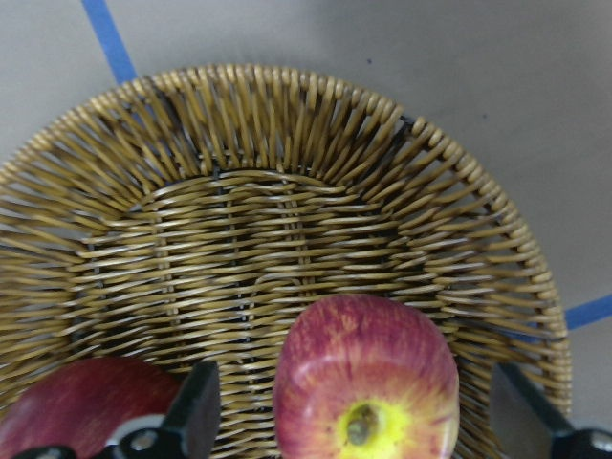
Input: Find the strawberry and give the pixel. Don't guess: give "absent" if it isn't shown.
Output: absent
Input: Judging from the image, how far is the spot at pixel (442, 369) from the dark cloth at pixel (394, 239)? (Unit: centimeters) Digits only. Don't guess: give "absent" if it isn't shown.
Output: absent
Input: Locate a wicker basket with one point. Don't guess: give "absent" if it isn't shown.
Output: (288, 123)
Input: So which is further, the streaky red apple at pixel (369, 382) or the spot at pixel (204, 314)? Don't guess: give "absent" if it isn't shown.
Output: spot at pixel (204, 314)
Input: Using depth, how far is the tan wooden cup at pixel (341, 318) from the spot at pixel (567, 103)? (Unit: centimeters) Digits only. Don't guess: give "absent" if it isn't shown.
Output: absent
